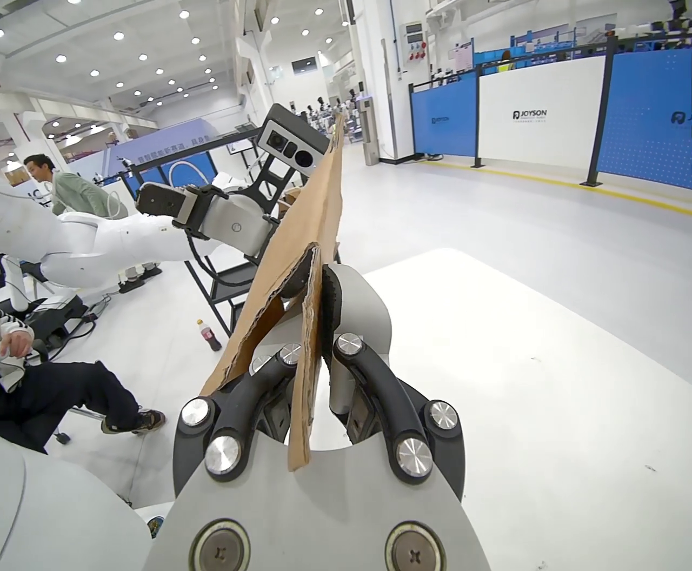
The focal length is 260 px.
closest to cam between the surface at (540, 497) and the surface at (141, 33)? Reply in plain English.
Between the surface at (540, 497) and the surface at (141, 33), the one more in the foreground is the surface at (540, 497).
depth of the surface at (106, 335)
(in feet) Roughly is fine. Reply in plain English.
Along the camera's viewing axis, the surface at (106, 335) is 7 ft out.
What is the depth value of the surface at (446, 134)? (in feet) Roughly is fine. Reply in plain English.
From the viewpoint of this photo, the surface at (446, 134) is 12 ft away.
